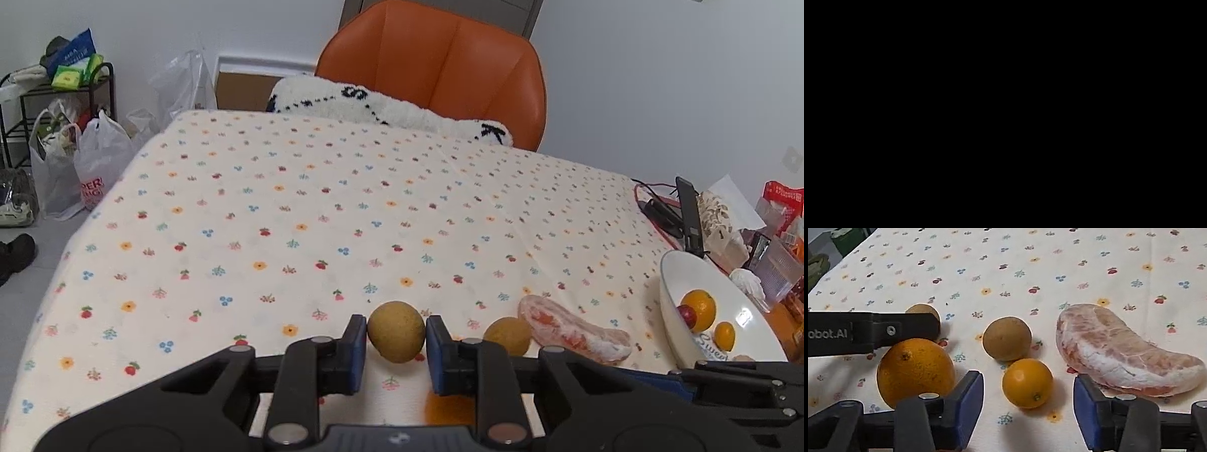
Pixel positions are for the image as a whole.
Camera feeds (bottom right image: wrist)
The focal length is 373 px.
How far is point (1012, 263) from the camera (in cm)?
30.3
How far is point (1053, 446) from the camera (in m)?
0.163
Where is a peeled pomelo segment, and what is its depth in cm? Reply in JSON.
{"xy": [1127, 356], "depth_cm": 17.3}
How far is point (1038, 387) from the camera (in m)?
0.174
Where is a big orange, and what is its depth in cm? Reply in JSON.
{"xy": [916, 372], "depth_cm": 18.0}
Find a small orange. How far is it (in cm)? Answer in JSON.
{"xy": [1028, 382], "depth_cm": 17.4}
